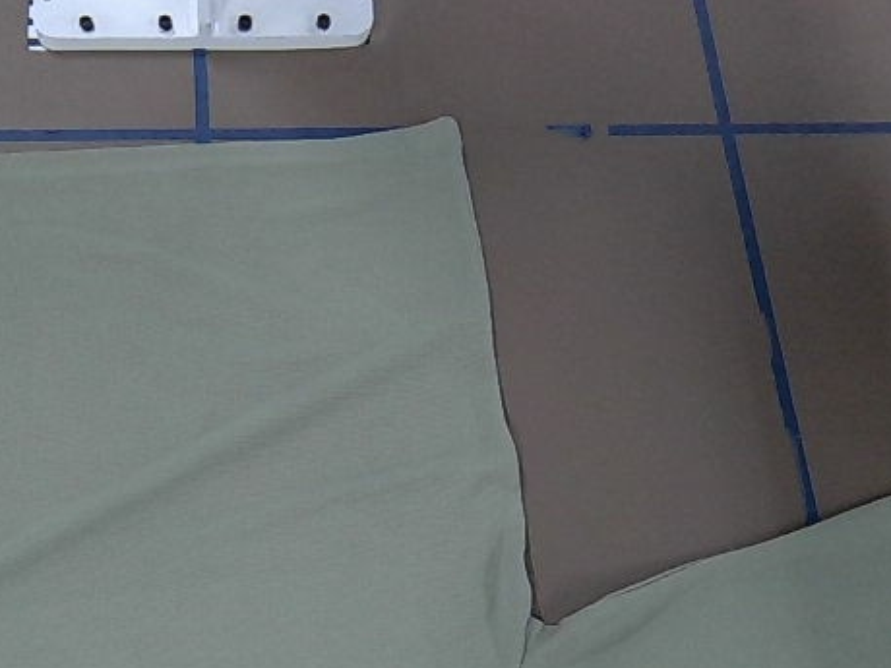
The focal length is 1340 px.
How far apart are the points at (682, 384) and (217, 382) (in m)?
0.322
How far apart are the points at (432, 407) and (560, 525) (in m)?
0.117
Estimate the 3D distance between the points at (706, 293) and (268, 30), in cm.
38.4
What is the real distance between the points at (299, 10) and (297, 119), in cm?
9.6
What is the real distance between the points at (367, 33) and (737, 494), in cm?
45.2
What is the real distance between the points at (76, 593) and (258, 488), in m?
0.135
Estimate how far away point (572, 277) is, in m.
0.962
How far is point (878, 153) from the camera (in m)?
1.019
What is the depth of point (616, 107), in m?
1.024
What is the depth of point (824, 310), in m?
0.962
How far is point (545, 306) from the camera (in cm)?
95.2
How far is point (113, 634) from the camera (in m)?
0.830
